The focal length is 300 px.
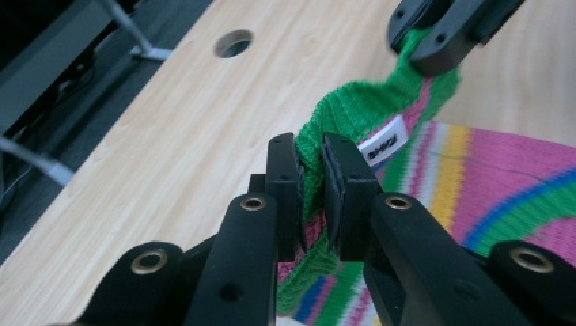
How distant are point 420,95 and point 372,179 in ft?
0.22

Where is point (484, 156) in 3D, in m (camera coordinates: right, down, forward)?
(0.131, -0.004, 0.196)

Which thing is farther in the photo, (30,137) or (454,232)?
(30,137)

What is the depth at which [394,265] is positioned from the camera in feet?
0.19

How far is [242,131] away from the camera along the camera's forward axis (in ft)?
0.91

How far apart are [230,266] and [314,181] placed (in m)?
0.05

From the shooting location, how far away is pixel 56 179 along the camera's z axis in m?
1.32

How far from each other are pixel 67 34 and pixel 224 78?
148.1 centimetres

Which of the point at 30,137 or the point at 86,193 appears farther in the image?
the point at 30,137

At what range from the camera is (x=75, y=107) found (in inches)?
64.41

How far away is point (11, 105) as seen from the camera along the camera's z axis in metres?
1.24

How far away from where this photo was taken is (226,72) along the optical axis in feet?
1.07

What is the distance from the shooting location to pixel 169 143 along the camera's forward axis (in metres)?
0.30

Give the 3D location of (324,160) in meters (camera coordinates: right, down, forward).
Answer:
(0.012, -0.001, 0.096)

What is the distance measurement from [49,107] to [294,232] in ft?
6.98

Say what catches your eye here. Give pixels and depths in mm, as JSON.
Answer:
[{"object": "white label", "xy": [385, 141], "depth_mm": 108}]

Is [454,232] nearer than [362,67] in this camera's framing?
Yes

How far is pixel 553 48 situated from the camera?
0.23 metres
